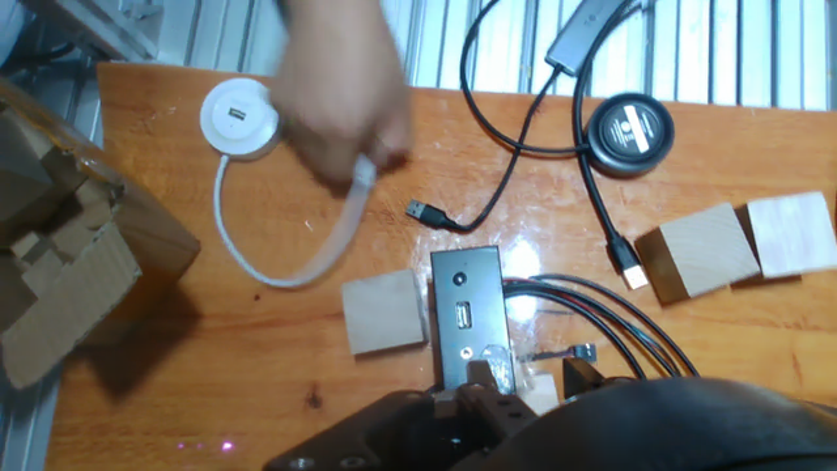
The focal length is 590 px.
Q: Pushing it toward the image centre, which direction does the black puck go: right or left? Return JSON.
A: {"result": "left"}
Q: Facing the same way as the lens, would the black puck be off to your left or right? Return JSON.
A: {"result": "right"}
